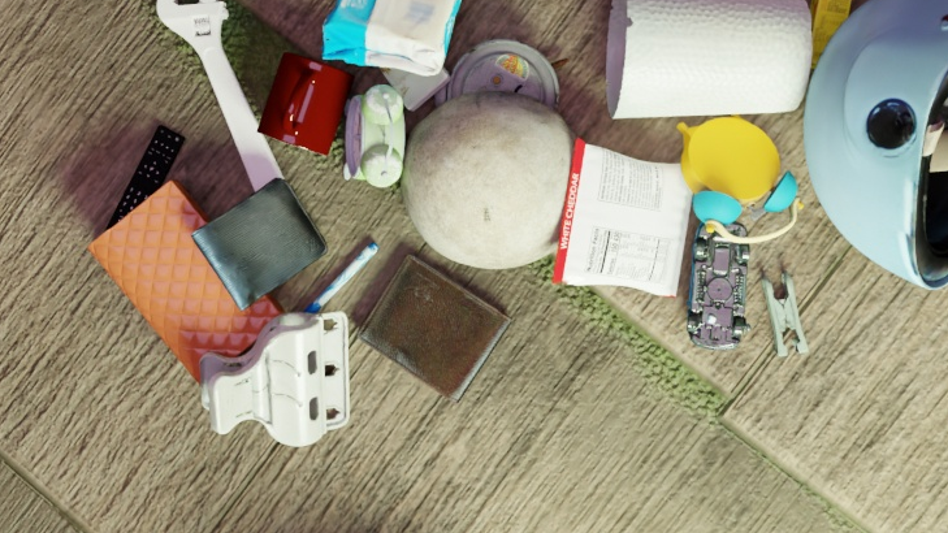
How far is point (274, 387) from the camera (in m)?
1.087
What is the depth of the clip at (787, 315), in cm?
110.4
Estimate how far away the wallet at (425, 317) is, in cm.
114.8
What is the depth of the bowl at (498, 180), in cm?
109.1
